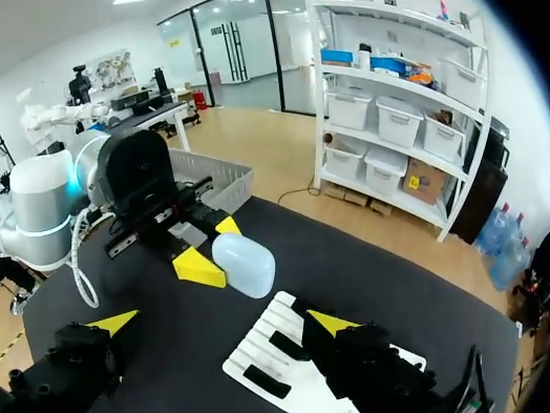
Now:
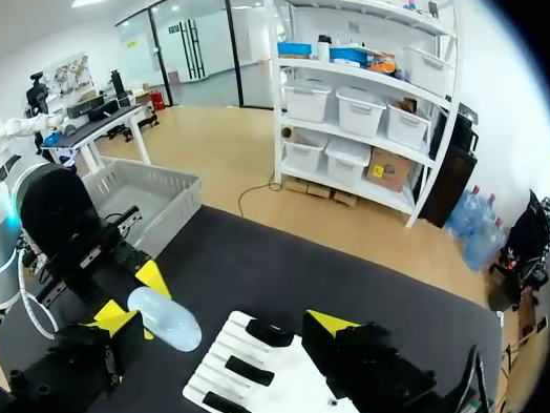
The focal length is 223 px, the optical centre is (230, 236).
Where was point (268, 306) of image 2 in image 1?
[312, 289]
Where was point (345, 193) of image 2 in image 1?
[381, 203]
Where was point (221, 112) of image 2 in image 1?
[263, 116]
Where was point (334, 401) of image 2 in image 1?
hidden
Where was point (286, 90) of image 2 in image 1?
[328, 97]
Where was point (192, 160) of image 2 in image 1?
[234, 160]
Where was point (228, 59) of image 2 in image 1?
[270, 63]
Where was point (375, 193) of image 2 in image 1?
[410, 205]
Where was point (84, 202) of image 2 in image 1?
[165, 163]
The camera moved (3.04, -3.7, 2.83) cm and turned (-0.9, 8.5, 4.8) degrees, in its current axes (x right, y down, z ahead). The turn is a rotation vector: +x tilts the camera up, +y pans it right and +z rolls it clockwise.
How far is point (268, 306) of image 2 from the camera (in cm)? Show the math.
Same point in image 1: (312, 289)
Lens distortion: too large to triangulate
Depth ≈ 34.2 cm
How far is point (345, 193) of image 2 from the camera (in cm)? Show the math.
Same point in image 1: (381, 203)
Lens distortion: too large to triangulate
Depth ≈ 151.2 cm
